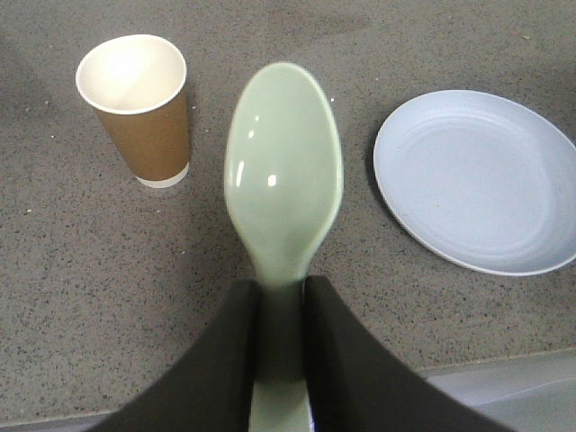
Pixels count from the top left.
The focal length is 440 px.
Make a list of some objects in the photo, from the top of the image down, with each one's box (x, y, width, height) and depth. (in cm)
- brown paper cup: [76, 35, 114, 153], 41.1 cm
- white plate: [374, 90, 202, 185], 46.6 cm

